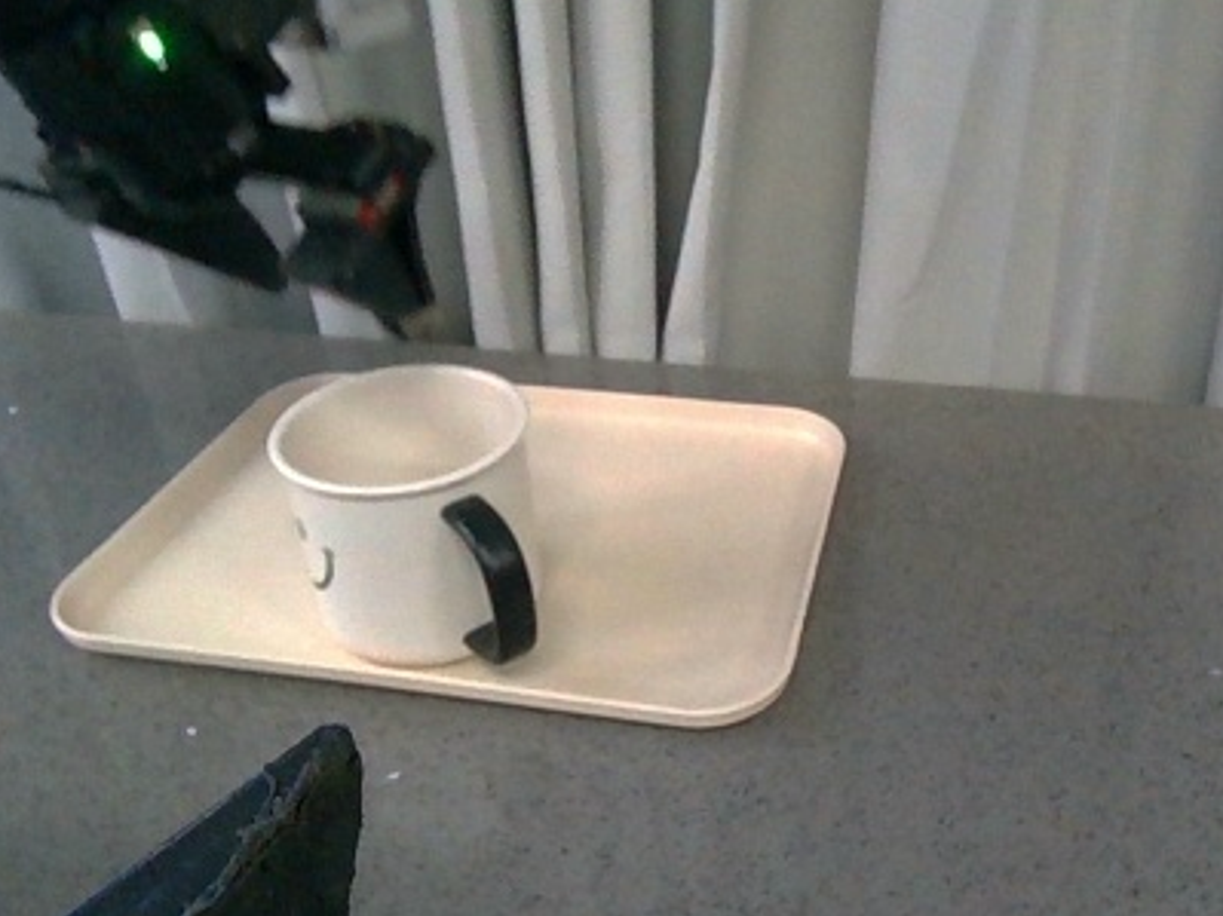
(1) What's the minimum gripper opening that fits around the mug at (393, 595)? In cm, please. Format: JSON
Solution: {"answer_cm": 8.5}
